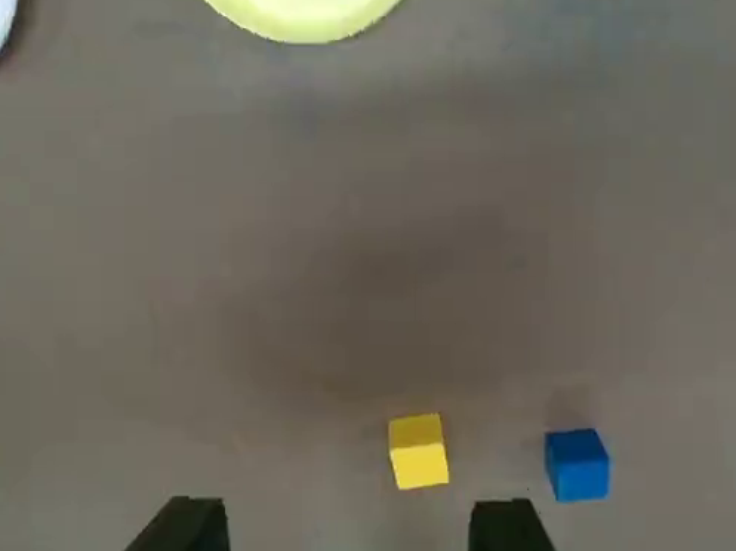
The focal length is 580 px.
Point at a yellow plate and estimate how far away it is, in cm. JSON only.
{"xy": [282, 5], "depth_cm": 38.5}
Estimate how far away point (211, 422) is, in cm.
56.2
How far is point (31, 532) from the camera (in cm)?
63.1
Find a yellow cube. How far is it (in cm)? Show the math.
Location: (416, 439)
Opposite edges: (412, 416), (422, 486)
Span in the image = sqrt((422 - 412)^2 + (486 - 416)^2) = 71 px
Actual span ≈ 6.6 cm
Depth = focal length * actual span / span in the image = 580 * 6.6 / 71 = 53.9 cm
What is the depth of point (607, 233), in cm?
47.6
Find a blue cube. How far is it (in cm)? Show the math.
Location: (578, 458)
Opposite edges: (574, 431), (581, 499)
Span in the image = sqrt((581 - 574)^2 + (499 - 431)^2) = 68 px
Actual span ≈ 6.4 cm
Depth = focal length * actual span / span in the image = 580 * 6.4 / 68 = 54.6 cm
